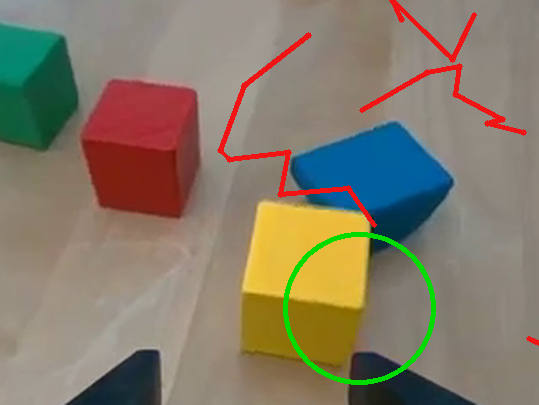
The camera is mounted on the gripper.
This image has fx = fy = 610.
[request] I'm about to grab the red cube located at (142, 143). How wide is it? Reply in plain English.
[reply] The span of the red cube located at (142, 143) from edge to edge is 3.8 cm.
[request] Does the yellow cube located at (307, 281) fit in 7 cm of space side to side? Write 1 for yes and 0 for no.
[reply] 1
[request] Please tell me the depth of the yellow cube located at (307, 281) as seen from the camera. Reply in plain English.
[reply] The yellow cube located at (307, 281) lies at roughly 14.7 cm from the camera.
